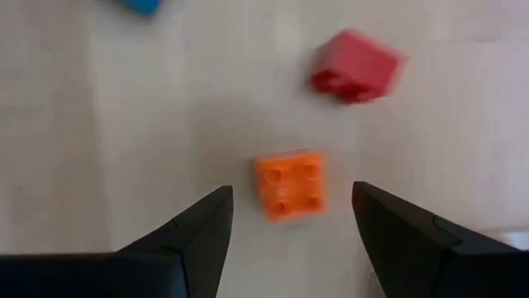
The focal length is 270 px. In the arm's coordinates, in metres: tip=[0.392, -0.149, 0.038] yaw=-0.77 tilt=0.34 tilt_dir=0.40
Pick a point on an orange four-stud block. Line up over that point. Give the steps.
Orange four-stud block: pixel (288, 184)
Spot straight below the gripper: (281, 186)
Gap right in the picture ≈ 0.004 m
Gap up in the picture ≈ 0.001 m
Picture right, in the arm's axes = (cos(yaw), sin(yaw)) = (cos(-0.77), sin(-0.77)) = (0.718, -0.696)
Picture up, in the arm's axes = (-sin(yaw), cos(yaw)) = (0.696, 0.718)
Move = gap right × picture right + gap up × picture up = 0.004 × (0.718, -0.696) + 0.001 × (0.696, 0.718) = (0.004, -0.002) m
Goal = tip + move = (0.392, -0.149) + (0.004, -0.002) = (0.396, -0.151) m
Distance to move = √(0.004² + (-0.002)²) = 0.004 m
Already lined up (within 0.02 m)? 0.004 < 0.02, so yes
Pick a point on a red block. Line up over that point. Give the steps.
Red block: pixel (356, 67)
Spot straight below the gripper: (281, 186)
Gap right in the picture ≈ 0.031 m
Gap up in the picture ≈ 0.055 m
Picture right, in the arm's axes = (cos(yaw), sin(yaw)) = (cos(-0.77), sin(-0.77)) = (0.718, -0.696)
Picture up, in the arm's axes = (-sin(yaw), cos(yaw)) = (0.696, 0.718)
Move = gap right × picture right + gap up × picture up = 0.031 × (0.718, -0.696) + 0.055 × (0.696, 0.718) = (0.061, 0.018) m
Goal = tip + move = (0.392, -0.149) + (0.061, 0.018) = (0.453, -0.131) m
Distance to move = √(0.061² + 0.018²) = 0.064 m
Already lined up (within 0.02 m)? 0.064 ≥ 0.02, so no
